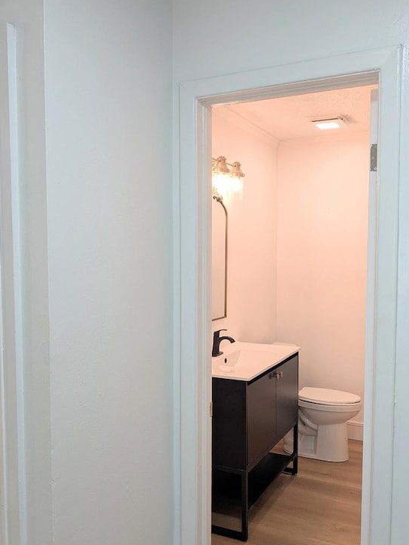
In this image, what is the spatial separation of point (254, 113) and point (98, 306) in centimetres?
245

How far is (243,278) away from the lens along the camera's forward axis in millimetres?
3938

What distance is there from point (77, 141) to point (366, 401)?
127 cm

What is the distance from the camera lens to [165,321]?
6.55ft

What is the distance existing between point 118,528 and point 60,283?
2.83 ft

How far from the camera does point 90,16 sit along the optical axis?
1.61m

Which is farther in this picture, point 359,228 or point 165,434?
point 359,228

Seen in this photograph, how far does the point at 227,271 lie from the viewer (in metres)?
3.67

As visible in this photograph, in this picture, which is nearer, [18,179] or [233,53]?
[18,179]

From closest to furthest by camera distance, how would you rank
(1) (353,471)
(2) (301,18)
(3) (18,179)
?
(3) (18,179) → (2) (301,18) → (1) (353,471)

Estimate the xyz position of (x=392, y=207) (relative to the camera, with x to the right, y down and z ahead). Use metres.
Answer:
(0.59, -0.20, 1.64)

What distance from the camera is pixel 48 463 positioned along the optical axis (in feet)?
4.84

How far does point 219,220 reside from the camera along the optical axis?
139 inches

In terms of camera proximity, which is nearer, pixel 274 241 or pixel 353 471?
pixel 353 471

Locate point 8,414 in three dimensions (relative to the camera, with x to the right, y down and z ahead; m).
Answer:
(-0.57, 0.41, 1.52)

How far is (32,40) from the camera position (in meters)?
1.46

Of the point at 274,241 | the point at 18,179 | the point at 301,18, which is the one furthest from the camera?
the point at 274,241

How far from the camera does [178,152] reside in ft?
6.61

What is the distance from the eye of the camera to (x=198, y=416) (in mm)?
2029

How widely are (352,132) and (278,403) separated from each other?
2.30 meters

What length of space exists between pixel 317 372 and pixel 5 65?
368cm

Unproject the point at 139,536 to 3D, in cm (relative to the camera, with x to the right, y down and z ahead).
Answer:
(-23, 94, 184)

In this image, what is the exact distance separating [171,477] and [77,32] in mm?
1598
